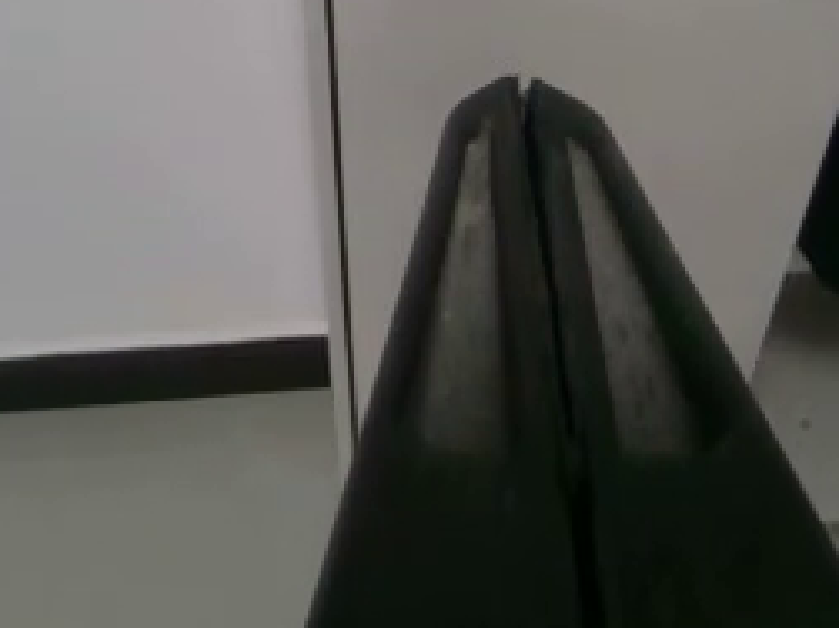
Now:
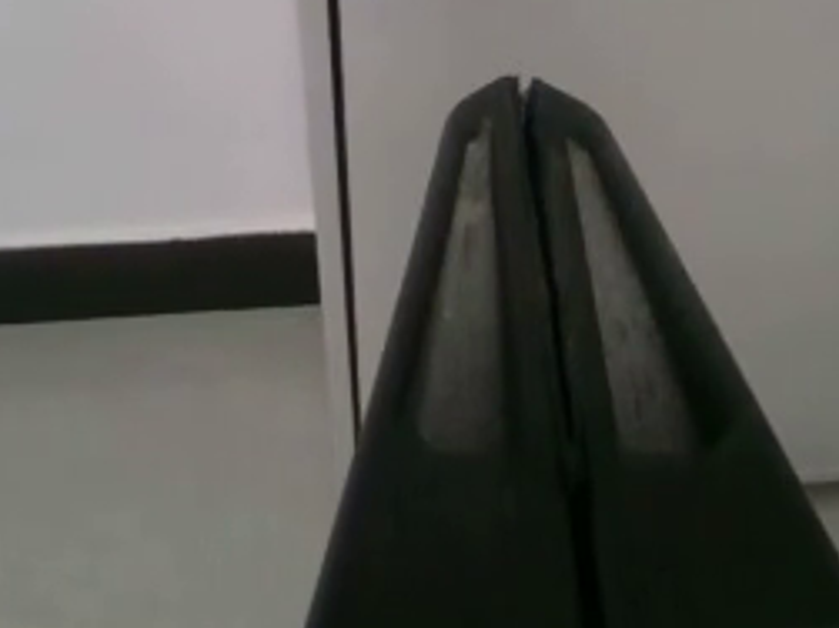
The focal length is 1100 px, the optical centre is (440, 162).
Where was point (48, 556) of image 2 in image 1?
[130, 591]
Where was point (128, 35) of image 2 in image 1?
[189, 205]
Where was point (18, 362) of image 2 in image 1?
[95, 437]
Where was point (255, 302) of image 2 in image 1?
[278, 386]
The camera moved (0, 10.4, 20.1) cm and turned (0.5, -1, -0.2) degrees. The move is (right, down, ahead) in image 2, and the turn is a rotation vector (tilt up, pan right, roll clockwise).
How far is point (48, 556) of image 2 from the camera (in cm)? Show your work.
In image 1: (130, 591)
Lens distortion: small
Without the rotation = (130, 591) rotated by (-0.5, 1, 0.2) degrees = (148, 599)
Parallax in x = 148 - 48 = 100 px
Pixels from centre = 148 - 440 = -292 px
Depth = (focal length · move right - pixels from centre · move ahead) / parallax = (1100 · 0 - (-292) · 20.1) / 100 = (0 - (-5869.2)) / 100 = 5869.2 / 100 = 58.7 cm
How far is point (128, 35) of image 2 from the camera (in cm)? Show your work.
In image 1: (189, 205)
Lens distortion: small
Without the rotation = (189, 205) rotated by (-0.5, 1, 0.2) degrees = (209, 214)
Parallax in y = 214 - 35 = 179 px
Pixels from centre = 214 - 162 = 52 px
Depth = (focal length · move down - pixels from centre · move ahead) / parallax = (1100 · 10.4 - 52 · 20.1) / 179 = (11440 - 1045.2) / 179 = 10394.8 / 179 = 58.1 cm
